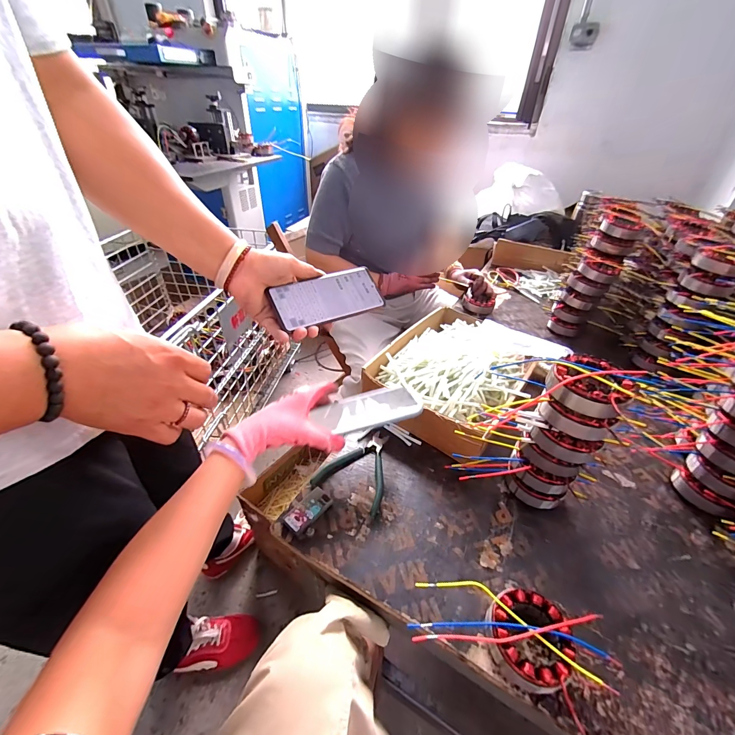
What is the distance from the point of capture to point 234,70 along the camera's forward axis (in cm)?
137.8

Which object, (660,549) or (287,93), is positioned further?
(287,93)

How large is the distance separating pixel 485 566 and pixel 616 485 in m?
0.274

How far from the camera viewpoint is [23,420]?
0.730 feet

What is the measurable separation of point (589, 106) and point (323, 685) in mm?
2143

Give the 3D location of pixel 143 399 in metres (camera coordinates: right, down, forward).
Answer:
(-0.176, 0.025, 0.271)

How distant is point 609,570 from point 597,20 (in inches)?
73.88

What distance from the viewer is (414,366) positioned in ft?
2.040

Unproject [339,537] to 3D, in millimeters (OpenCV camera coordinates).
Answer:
(-39, 233, 472)

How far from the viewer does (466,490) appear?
1.761 feet

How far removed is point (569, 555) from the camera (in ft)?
1.536

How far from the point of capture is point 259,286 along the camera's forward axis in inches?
18.13

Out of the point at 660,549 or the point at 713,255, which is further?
the point at 713,255

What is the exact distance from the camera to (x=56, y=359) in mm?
228

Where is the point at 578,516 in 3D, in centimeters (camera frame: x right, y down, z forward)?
(31.1, 22.0, 50.9)

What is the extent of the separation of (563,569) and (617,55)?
6.332ft

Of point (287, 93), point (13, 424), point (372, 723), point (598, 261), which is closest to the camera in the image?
point (13, 424)

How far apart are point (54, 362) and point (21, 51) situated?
0.825ft

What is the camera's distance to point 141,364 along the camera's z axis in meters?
0.270

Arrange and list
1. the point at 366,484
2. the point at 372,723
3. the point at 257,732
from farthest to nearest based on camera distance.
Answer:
the point at 366,484
the point at 372,723
the point at 257,732

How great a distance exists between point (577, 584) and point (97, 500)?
0.594 metres

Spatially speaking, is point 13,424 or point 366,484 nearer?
point 13,424

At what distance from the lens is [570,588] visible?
1.433ft
